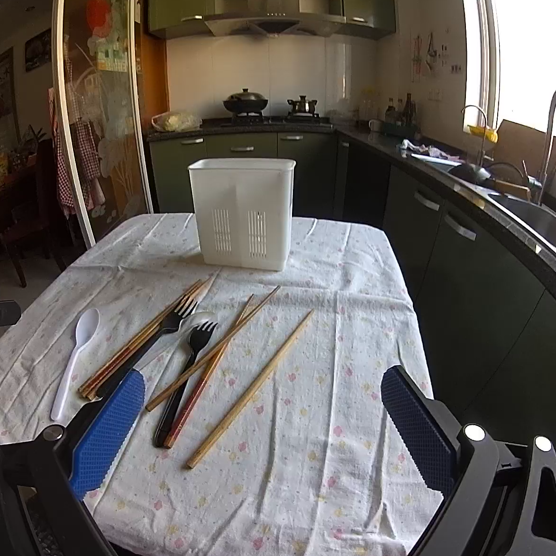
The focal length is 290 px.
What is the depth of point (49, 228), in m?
1.503
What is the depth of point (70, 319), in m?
0.358
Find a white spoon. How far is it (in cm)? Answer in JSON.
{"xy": [87, 327], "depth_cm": 34.1}
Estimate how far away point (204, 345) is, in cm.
31.4
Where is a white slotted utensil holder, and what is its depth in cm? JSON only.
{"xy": [244, 213], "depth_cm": 39.1}
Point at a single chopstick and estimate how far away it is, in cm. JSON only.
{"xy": [252, 389], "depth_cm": 26.8}
